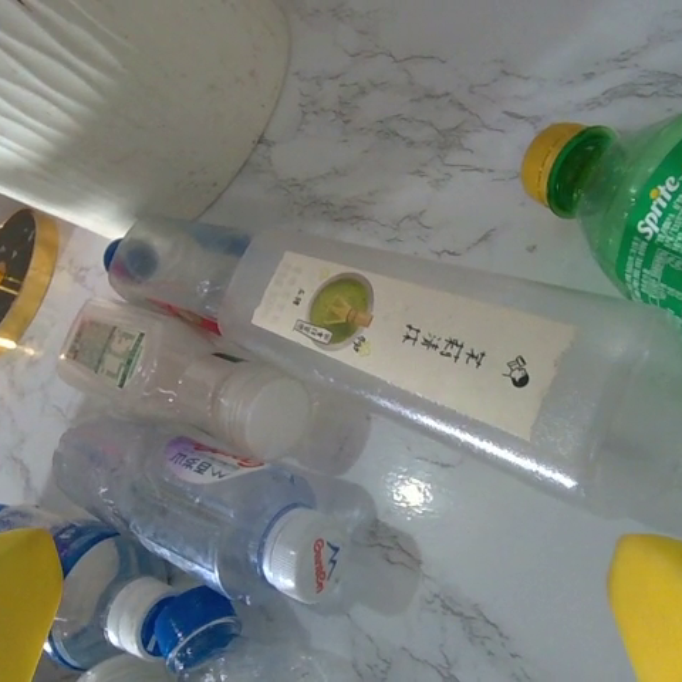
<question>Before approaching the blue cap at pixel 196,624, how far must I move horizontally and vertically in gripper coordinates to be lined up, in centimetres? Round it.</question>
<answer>left 5 centimetres; down 12 centimetres</answer>
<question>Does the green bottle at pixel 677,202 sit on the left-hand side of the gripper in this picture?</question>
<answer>no</answer>
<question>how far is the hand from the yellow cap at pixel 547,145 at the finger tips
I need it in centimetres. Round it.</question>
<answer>17 centimetres</answer>
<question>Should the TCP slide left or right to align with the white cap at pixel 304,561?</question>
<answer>left</answer>
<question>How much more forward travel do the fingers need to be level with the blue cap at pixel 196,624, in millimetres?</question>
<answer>84 millimetres</answer>
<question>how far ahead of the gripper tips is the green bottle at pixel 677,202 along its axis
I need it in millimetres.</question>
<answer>75 millimetres</answer>
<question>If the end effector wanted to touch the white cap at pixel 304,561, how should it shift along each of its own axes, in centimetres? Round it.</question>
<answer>left 1 centimetre; down 8 centimetres; forward 8 centimetres</answer>
